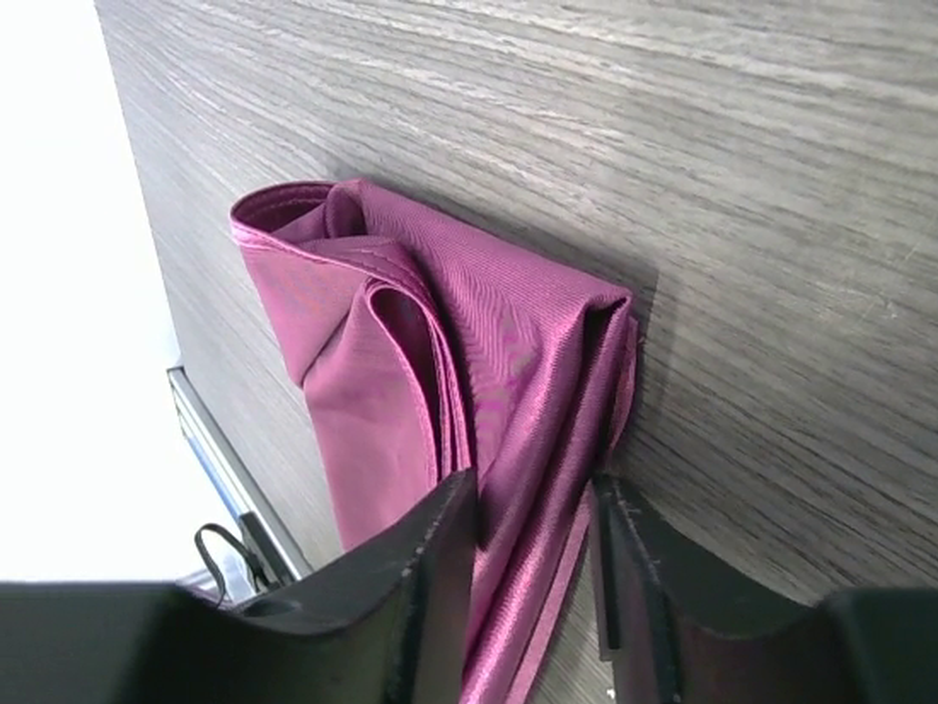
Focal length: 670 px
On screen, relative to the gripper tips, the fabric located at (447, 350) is higher.
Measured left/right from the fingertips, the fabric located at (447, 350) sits 0.8in left.
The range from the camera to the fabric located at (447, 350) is 6.4in.
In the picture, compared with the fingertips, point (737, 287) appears higher.
